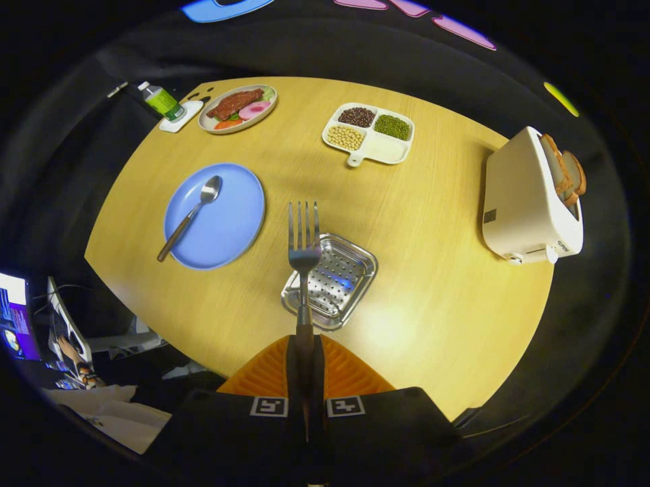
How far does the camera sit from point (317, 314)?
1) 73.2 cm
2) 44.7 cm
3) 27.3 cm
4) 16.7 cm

3

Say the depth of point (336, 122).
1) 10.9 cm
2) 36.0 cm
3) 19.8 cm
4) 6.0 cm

2

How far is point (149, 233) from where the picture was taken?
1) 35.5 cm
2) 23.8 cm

1

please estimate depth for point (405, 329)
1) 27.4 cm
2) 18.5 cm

1

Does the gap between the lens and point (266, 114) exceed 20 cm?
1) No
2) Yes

2

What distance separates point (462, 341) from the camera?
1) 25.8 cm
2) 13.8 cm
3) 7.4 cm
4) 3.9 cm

1

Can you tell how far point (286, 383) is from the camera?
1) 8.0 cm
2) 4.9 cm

1

